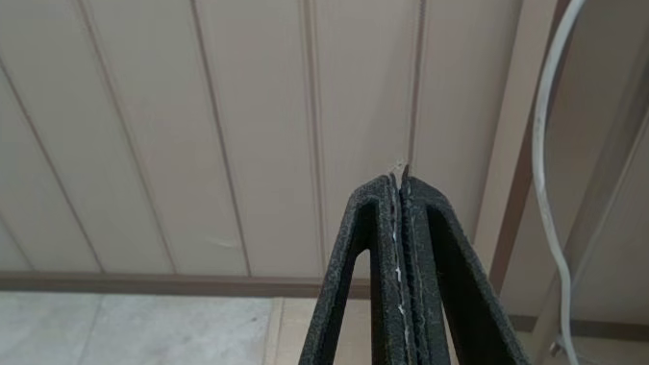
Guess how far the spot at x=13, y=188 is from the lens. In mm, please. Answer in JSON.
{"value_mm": 850}
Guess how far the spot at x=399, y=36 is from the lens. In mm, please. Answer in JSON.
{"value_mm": 656}
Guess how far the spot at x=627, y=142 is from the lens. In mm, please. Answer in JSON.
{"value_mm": 397}
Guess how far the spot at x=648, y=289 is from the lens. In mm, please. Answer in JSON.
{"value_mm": 847}
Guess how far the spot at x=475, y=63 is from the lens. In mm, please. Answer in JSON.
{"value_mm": 671}
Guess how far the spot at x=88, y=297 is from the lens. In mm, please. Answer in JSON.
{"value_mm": 978}
